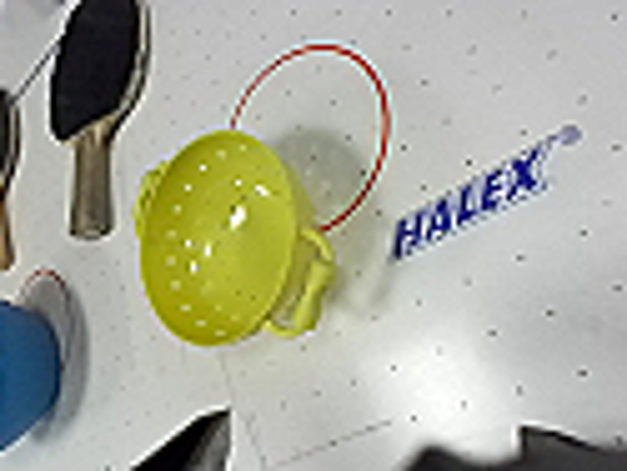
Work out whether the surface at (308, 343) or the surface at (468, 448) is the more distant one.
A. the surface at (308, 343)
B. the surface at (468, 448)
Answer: A
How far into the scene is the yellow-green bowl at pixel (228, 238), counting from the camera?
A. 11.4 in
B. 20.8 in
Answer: A
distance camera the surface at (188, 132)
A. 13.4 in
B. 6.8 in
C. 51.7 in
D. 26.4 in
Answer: A
